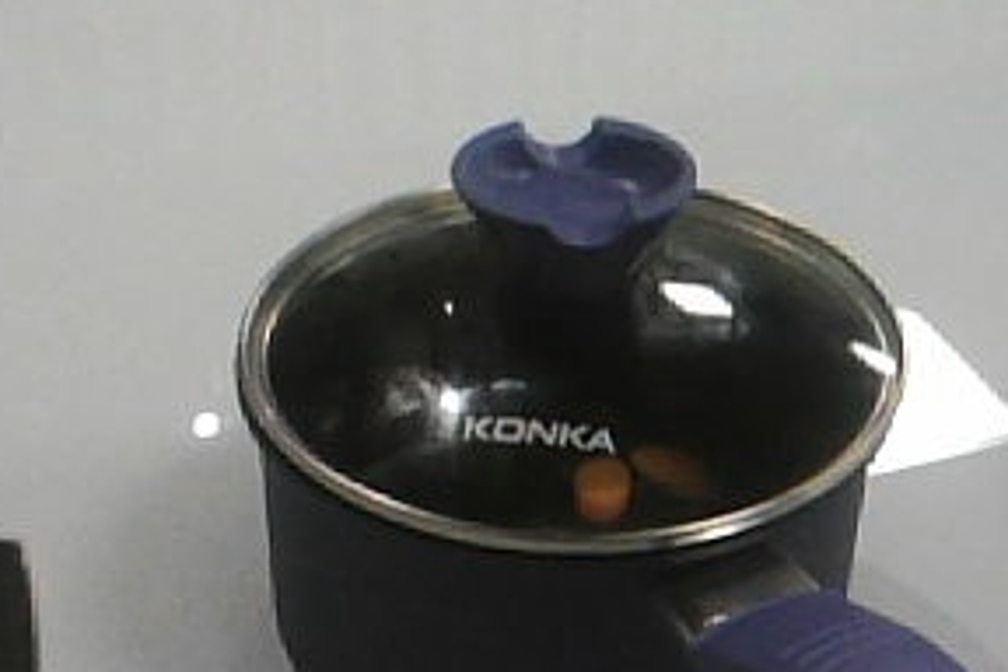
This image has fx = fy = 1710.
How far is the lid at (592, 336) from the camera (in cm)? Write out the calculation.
Actual size ≈ 16.7 cm
Opposite edges: (243, 336), (897, 336)
Size in the image = 897 − 243 = 654 px
Depth = focal length × actual size / size in the image = 1710 × 16.7 / 654 = 43.7 cm
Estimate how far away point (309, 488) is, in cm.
39.8
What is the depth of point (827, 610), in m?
0.359
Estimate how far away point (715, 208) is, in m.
0.494
